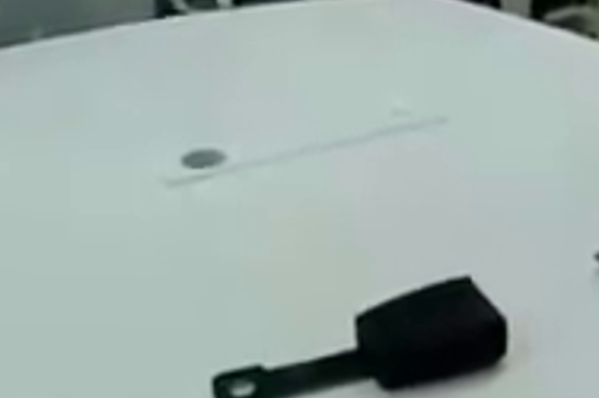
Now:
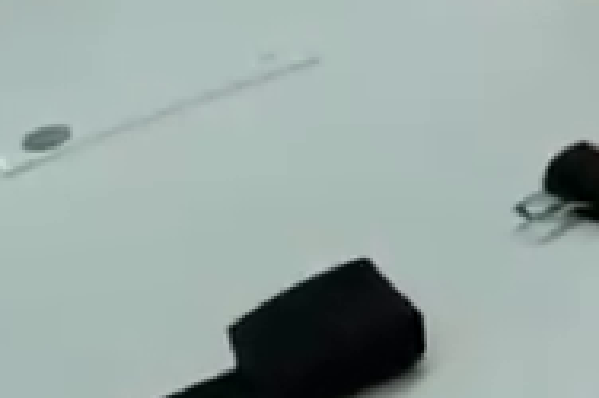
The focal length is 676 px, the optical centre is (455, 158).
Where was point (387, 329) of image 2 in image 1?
[477, 330]
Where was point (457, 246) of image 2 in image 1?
[543, 280]
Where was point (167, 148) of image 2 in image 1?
[308, 179]
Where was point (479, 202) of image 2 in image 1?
[564, 247]
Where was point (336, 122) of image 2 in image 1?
[453, 172]
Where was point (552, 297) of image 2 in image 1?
out of view
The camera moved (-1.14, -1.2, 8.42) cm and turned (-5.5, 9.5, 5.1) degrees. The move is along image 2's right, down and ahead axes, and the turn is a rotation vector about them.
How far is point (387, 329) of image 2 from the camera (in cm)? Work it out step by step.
Same point in image 1: (477, 330)
Lens distortion: small
Without the rotation = (477, 330) rotated by (5.5, -9.5, -5.1) degrees = (377, 266)
Disparity in y = 266 - 329 = -63 px
Pixels from centre = 266 - 158 = 108 px
Depth = (focal length * move down - pixels from centre * move ahead) / disparity = (676 * (-1.2) - 108 * 8.42) / (-63) = (-811.2 - 909.36) / (-63) = -1720.56 / (-63) = 27.3 cm
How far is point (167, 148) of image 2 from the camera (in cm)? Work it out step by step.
Same point in image 1: (308, 179)
Lens distortion: too large to triangulate
Depth by eye ~ 44.3 cm
